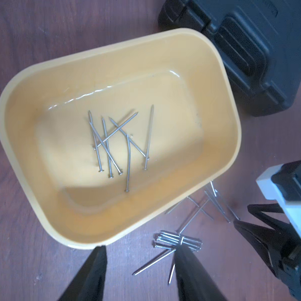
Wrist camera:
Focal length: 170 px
1. Should the TCP slide left or right to align with the black moulded case at pixel (x=256, y=52)?
a) right
b) left
a)
2. How far must the fingertips go to be at the yellow storage box at pixel (x=213, y=146)?
a) 15.2in
b) 1.9in
c) 7.6in
d) 3.8in
c)
3. What vertical jog, in the tool frame, puts the fingertips in line with the black moulded case at pixel (x=256, y=52)?
a) 4.0in down
b) 4.0in up
b)
4. What is the remaining forward travel for the fingers to reach the black moulded case at pixel (x=256, y=52)?
a) 16.6in
b) 8.1in
c) 2.0in
d) 4.0in
b)
